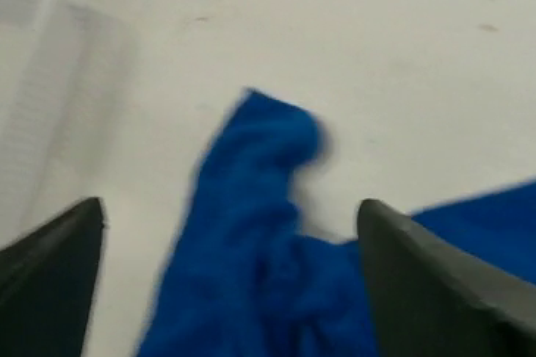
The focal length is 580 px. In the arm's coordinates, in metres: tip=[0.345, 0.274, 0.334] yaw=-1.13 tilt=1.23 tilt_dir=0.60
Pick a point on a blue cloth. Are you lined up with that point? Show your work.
Blue cloth: at (257, 356)
Spot straight below the gripper: (408, 293)
Offset right in the image ≈ -0.105 m
Offset up in the image ≈ -0.044 m
Image right, in the arm's axes = (cos(yaw), sin(yaw)) = (cos(-1.13), sin(-1.13)) = (0.427, -0.904)
Image up, in the arm's axes = (-sin(yaw), cos(yaw)) = (0.904, 0.427)
Move = offset right × image right + offset up × image up = -0.105 × (0.427, -0.904) + (-0.044) × (0.904, 0.427) = (-0.085, 0.076) m
Goal = tip + move = (0.345, 0.274) + (-0.085, 0.076) = (0.260, 0.350) m
Length of the move = √((-0.085)² + 0.076²) = 0.114 m
Lined up (within 0.02 m)? 0.114 ≥ 0.02, so no
